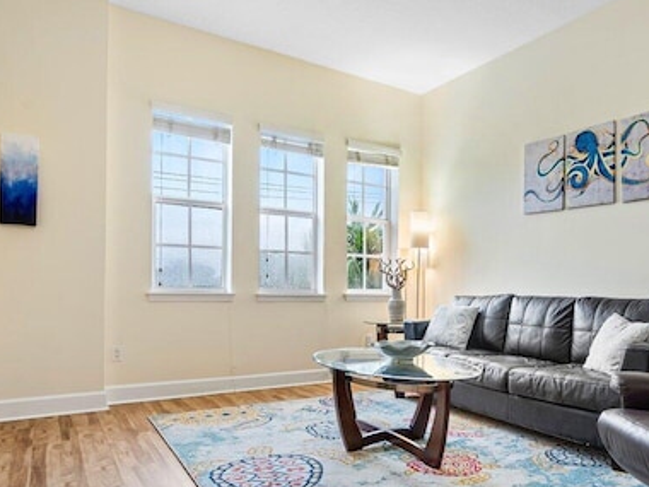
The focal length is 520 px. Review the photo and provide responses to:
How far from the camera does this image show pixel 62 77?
4.19m

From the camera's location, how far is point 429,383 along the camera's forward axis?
7.78 feet

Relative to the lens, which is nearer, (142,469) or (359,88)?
(142,469)

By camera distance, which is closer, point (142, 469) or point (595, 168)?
point (142, 469)

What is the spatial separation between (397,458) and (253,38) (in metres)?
3.80

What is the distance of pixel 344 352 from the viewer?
10.6 feet

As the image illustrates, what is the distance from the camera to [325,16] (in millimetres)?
4363

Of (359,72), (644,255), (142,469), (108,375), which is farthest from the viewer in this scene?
(359,72)

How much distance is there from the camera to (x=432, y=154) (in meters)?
5.68

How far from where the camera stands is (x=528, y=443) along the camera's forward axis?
9.34 ft

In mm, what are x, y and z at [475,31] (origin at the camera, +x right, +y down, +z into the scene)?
(1285, -1767, 4397)

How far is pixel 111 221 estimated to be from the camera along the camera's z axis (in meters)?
4.43

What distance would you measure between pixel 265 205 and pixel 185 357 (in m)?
1.53

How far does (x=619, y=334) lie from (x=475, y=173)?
2503 mm

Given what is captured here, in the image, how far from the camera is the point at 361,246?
5.51 m

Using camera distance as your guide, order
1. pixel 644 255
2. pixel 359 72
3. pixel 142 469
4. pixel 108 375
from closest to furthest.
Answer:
pixel 142 469 → pixel 644 255 → pixel 108 375 → pixel 359 72

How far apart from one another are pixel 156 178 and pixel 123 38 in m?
1.10

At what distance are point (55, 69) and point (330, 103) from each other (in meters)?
2.32

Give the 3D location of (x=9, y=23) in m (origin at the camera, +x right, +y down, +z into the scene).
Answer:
(-2.11, -1.49, 4.08)

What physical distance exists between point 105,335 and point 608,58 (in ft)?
14.3

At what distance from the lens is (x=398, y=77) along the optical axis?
5514 mm

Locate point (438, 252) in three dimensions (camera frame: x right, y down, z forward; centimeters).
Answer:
(123, 10, 549)

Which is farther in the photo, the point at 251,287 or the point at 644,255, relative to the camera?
the point at 251,287
